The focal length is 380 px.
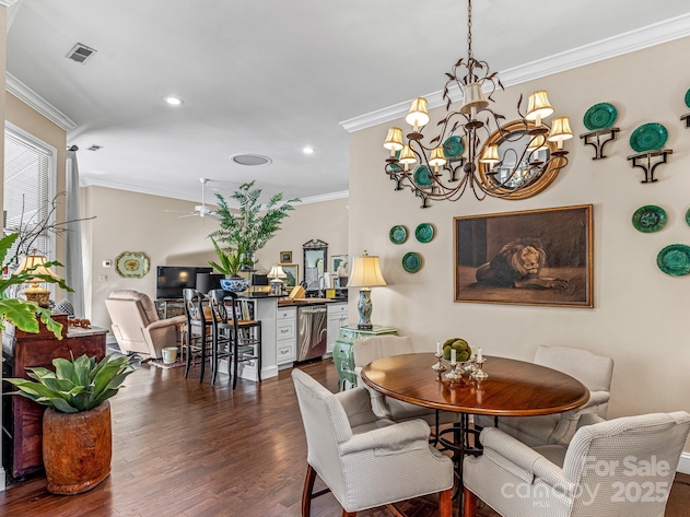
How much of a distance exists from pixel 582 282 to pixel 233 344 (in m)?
3.78

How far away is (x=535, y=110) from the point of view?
1.92m

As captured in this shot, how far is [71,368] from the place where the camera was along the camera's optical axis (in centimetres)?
247

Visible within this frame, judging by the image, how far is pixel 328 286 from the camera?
7.50 m

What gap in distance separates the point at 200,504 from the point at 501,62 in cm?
380

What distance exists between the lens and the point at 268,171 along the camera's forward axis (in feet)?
20.4

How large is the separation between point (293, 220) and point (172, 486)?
6612 mm

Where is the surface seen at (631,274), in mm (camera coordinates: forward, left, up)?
(2730, -2050, -116)

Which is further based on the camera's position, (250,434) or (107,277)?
(107,277)

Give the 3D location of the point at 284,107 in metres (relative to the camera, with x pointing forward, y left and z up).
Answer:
(3.86, 0.61, 1.53)

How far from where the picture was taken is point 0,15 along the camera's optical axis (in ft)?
7.48

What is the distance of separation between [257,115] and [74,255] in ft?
8.69

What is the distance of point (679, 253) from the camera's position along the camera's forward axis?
256 centimetres

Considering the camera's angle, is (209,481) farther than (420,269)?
No

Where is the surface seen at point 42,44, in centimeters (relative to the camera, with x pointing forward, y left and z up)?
(279, 222, 158)

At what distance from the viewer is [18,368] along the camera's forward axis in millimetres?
2506

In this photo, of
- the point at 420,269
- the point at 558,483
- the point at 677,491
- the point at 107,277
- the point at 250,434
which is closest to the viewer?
the point at 558,483

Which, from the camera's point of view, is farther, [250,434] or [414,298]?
[414,298]

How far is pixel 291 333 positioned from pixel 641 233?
162 inches

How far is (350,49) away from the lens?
2880 mm

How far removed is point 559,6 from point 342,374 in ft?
10.9

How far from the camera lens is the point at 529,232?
314cm

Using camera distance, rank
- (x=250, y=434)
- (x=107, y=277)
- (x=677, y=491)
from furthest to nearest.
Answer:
(x=107, y=277)
(x=250, y=434)
(x=677, y=491)
